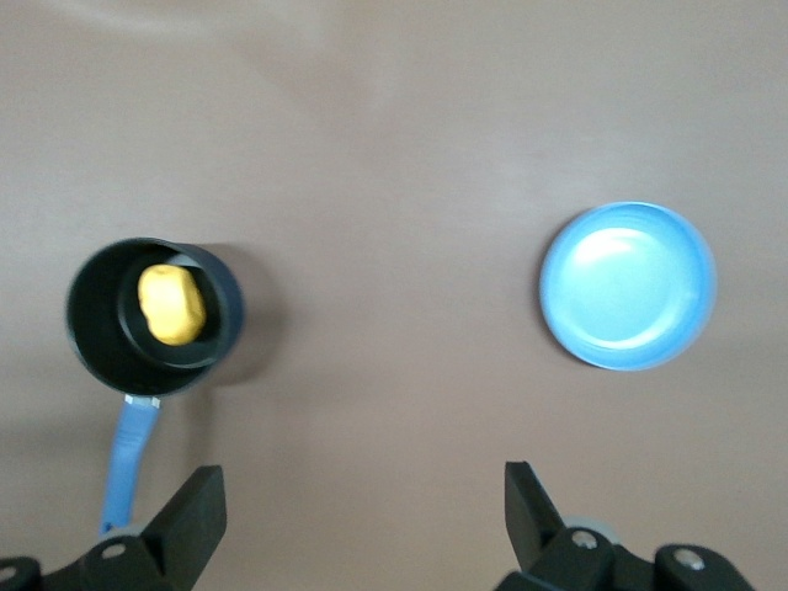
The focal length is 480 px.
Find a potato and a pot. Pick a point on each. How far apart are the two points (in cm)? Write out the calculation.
Potato: at (170, 305), depth ≈ 53.1 cm
Pot: at (99, 339), depth ≈ 54.6 cm
Gap across the image ≈ 9.8 cm
Depth gap = 54.6 − 53.1 = 1.5 cm
Distance = √(gap across the image² + depth gap²) = √(9.8² + 1.5²) = 9.9 cm
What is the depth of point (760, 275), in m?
0.57
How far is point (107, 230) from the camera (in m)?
0.57
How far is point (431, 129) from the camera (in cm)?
55.7
